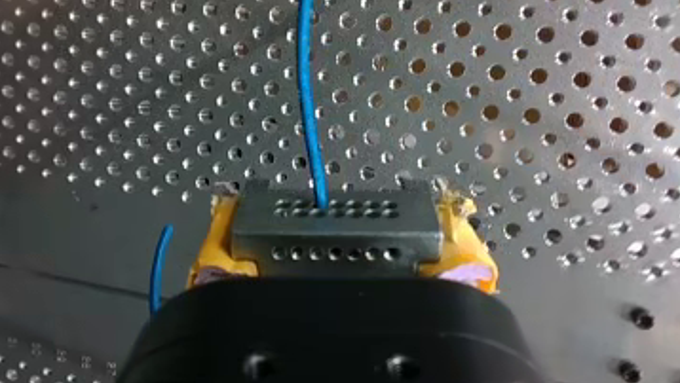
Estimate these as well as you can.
<question>How far is the grey connector at [333, 236] from where the picture was taken?</question>
<answer>11.6 cm</answer>
<question>What's the distance to the perforated table at [549, 93] from the camera position?</question>
<answer>30.2 cm</answer>
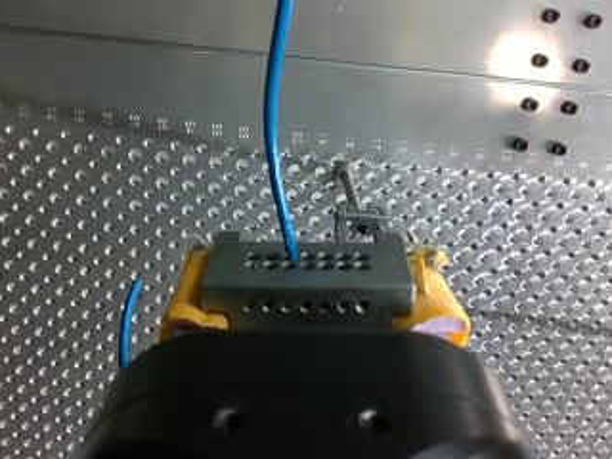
<question>How far is pixel [199, 224] from where the picture was taken?</question>
<answer>48.1 cm</answer>
<question>What's the distance to pixel [572, 127] from the camera position?</question>
<answer>44.8 cm</answer>
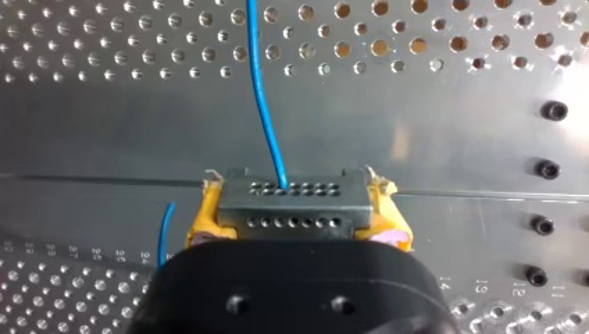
<question>How far is the grey connector at [292, 189] from where the picture was taken?</question>
<answer>12.3 cm</answer>
<question>What's the distance to pixel [392, 48] from the camera position?</question>
<answer>24.5 cm</answer>
